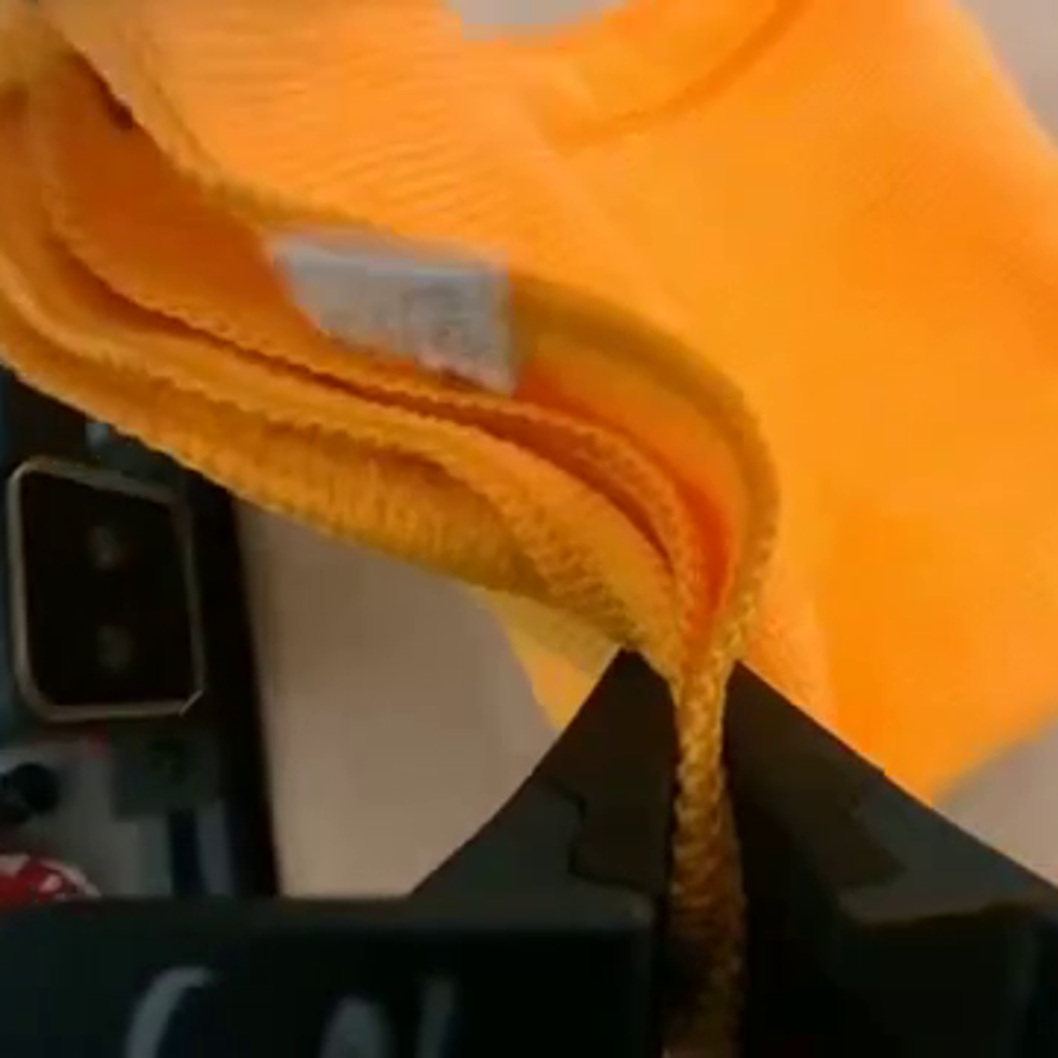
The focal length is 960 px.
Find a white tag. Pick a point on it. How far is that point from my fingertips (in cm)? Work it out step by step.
Where the fingertips would meet: at (688, 697), depth ≈ 10.9 cm
White tag: at (398, 301), depth ≈ 10.0 cm
Forward = object depth - fingertip depth = 10.0 - 10.9 = -0.9 cm
Right of the fingertips ≈ -3.1 cm
Down from the fingertips ≈ -4.3 cm
Distance = √(forward² + right² + down²) = √((-0.9)² + (-3.1)² + (-4.3)²) = 5.4 cm
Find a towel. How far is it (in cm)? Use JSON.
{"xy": [988, 383], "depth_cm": 17.7}
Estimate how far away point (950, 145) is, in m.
0.18
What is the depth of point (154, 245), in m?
0.10
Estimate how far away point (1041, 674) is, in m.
0.17
